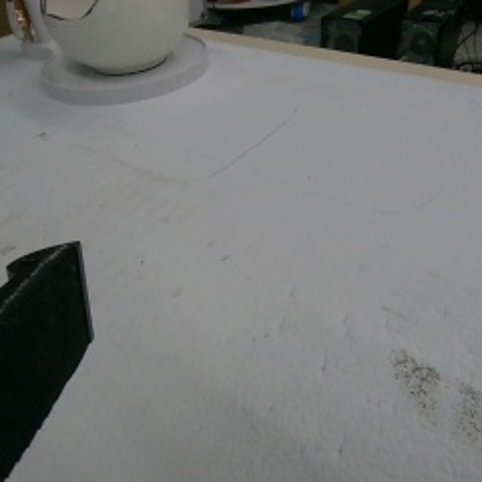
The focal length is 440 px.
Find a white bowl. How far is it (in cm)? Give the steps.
Pixel: (119, 35)
Edge pixels: (53, 37), (181, 37)
Size in the image = 181 - 53 = 128 px
Real size ≈ 11.2 cm
Distance from the camera = focal length · real size / size in the image = 440 · 11.2 / 128 = 38.5 cm
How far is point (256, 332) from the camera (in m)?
0.195
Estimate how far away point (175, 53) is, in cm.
44.2
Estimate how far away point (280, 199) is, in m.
0.267
